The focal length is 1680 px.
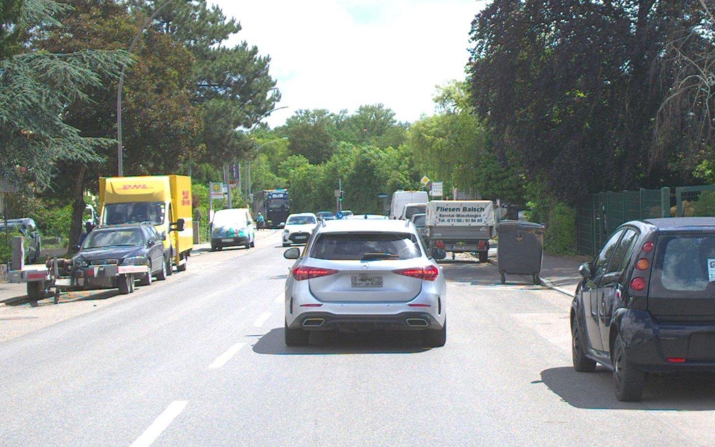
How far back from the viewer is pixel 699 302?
1299cm

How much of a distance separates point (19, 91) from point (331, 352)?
71.9ft

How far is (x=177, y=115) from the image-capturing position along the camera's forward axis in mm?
65241

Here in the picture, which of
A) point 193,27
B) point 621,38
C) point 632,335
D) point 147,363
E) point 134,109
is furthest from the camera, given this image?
point 193,27

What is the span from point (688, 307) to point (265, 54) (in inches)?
2438

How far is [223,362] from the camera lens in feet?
56.4

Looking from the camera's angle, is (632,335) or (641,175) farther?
(641,175)

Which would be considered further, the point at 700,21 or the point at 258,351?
the point at 700,21

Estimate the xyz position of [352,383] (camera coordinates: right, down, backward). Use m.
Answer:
(-0.05, 1.41, -14.97)

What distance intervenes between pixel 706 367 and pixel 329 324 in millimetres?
5434

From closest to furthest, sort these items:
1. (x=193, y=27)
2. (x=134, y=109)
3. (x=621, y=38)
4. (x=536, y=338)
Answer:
1. (x=536, y=338)
2. (x=621, y=38)
3. (x=134, y=109)
4. (x=193, y=27)

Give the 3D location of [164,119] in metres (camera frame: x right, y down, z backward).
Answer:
(-7.39, -3.95, -64.80)

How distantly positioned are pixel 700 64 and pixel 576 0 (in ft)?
12.2

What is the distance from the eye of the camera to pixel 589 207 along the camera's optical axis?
148ft

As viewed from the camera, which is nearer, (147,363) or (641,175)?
(147,363)

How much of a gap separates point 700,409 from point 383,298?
5.30 metres

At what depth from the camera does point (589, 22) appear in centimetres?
3982

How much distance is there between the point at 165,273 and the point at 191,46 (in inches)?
1207

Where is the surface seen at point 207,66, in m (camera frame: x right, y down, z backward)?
(-6.09, -6.31, -68.47)

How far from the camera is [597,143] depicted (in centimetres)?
4305

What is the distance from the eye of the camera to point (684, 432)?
1165cm

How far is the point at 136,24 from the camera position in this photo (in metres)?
65.0

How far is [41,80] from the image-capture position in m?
38.2
